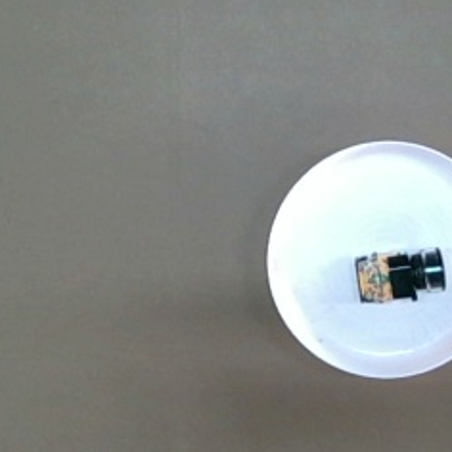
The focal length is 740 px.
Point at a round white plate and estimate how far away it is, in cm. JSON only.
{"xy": [376, 196], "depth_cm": 57.9}
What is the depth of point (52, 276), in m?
0.600
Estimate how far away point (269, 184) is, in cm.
58.7
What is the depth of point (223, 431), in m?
0.608
